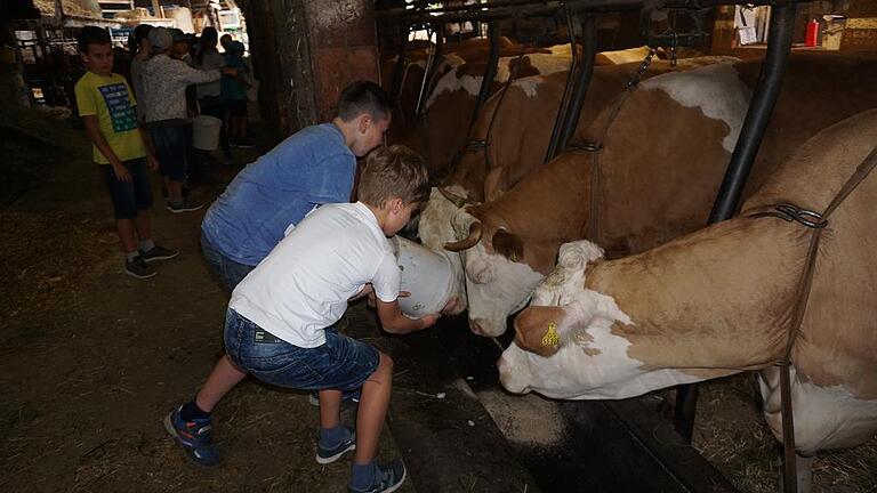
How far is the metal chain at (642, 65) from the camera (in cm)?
290.5
